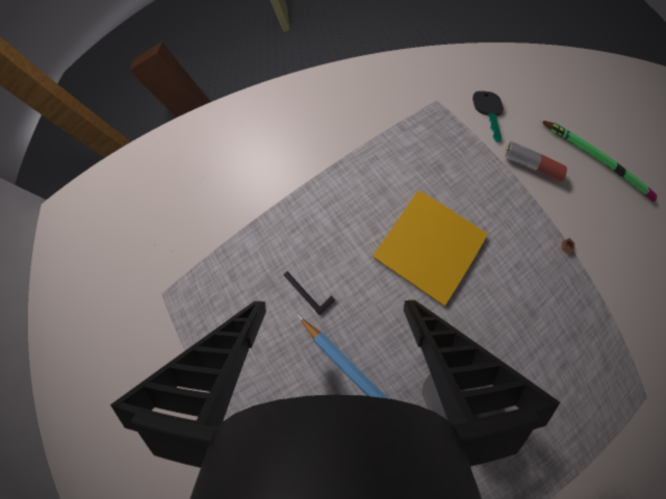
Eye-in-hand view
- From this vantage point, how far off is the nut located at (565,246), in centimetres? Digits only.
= 15.9
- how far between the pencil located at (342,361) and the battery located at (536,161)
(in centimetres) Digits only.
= 19.6
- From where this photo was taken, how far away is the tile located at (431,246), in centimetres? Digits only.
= 18.0
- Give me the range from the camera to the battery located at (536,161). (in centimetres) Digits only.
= 17.1
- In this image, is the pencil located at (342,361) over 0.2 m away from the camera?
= Nope
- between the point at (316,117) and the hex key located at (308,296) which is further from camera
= point at (316,117)
